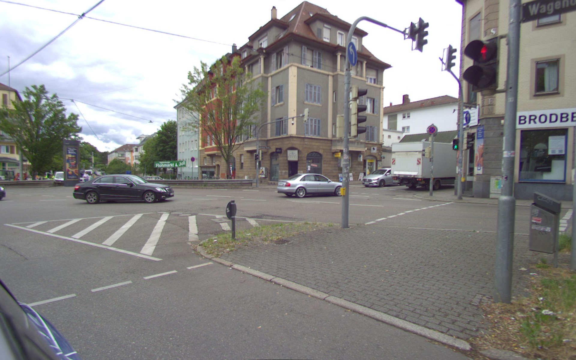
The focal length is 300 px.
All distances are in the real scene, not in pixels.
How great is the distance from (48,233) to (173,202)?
786 centimetres

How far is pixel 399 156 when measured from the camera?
2199cm

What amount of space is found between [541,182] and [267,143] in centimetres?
2303

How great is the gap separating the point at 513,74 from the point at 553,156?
17.6m

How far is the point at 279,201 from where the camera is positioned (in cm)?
1614

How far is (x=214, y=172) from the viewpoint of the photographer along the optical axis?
45.0 metres

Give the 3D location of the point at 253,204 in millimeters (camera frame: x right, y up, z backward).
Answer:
(-1444, -1218, -14522)

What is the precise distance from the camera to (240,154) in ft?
124

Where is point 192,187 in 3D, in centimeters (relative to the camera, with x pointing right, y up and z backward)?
(-801, -76, -2628)

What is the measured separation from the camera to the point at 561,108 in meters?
13.8

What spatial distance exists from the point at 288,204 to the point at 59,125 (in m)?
32.1

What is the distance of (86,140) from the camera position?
35.9m

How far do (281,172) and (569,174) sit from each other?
21.0m

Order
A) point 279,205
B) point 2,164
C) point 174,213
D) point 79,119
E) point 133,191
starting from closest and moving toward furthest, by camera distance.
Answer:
point 174,213 → point 279,205 → point 133,191 → point 79,119 → point 2,164

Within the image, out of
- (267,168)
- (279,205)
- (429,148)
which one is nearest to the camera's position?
(279,205)

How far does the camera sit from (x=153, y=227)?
29.9ft

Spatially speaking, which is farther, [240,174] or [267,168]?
[240,174]

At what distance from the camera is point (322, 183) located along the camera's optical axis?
1765cm

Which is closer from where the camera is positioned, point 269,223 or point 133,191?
point 269,223

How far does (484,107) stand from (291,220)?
1255cm

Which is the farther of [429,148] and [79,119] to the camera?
[79,119]

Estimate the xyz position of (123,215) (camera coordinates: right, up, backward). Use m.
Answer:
(-6.41, -1.41, -11.98)

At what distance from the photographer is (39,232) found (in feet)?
27.9
